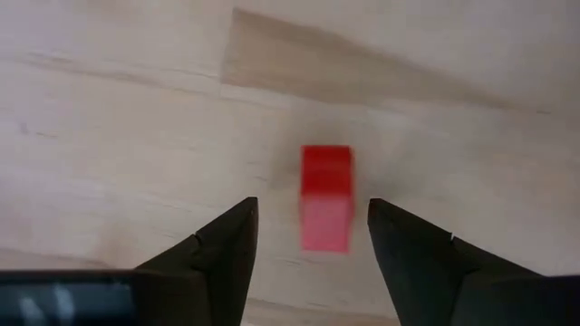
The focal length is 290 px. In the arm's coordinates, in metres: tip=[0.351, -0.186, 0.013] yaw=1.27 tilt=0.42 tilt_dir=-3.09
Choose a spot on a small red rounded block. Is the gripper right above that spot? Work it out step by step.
Small red rounded block: pixel (327, 202)
Where the gripper would land: (319, 216)
Gap right in the picture ≈ 0.004 m
Gap up in the picture ≈ 0.007 m
Picture right, in the arm's axes = (cos(yaw), sin(yaw)) = (cos(1.27), sin(1.27)) = (0.296, 0.955)
Picture up, in the arm's axes = (-sin(yaw), cos(yaw)) = (-0.955, 0.296)
Move = gap right × picture right + gap up × picture up = 0.004 × (0.296, 0.955) + 0.007 × (-0.955, 0.296) = (-0.006, 0.006) m
Target = tip + move = (0.351, -0.186) + (-0.006, 0.006) = (0.345, -0.180) m
Length of the move = √((-0.006)² + 0.006²) = 0.008 m
Lined up (within 0.02 m)? 0.008 < 0.02, so yes
